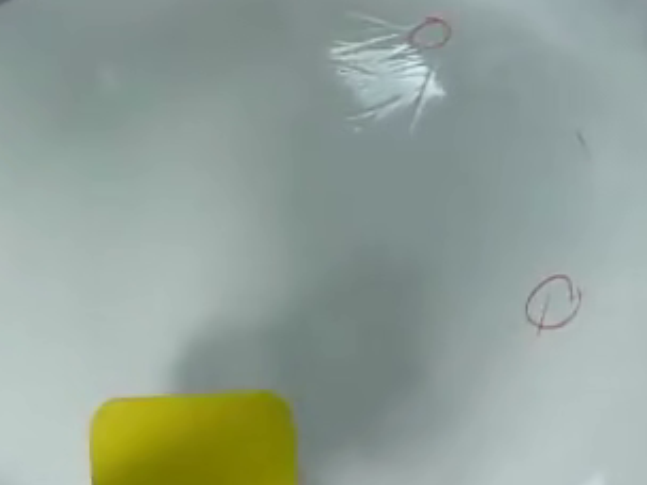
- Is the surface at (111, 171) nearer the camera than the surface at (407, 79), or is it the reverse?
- the surface at (111, 171)
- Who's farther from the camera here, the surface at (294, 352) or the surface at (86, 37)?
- the surface at (86, 37)
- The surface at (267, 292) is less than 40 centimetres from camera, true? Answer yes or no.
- yes
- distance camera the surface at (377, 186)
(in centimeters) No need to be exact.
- 20 centimetres
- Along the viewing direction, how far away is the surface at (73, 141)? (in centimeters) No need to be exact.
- 18 centimetres
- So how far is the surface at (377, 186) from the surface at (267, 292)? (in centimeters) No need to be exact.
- 7 centimetres
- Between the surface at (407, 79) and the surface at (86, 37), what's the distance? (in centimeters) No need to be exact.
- 17 centimetres
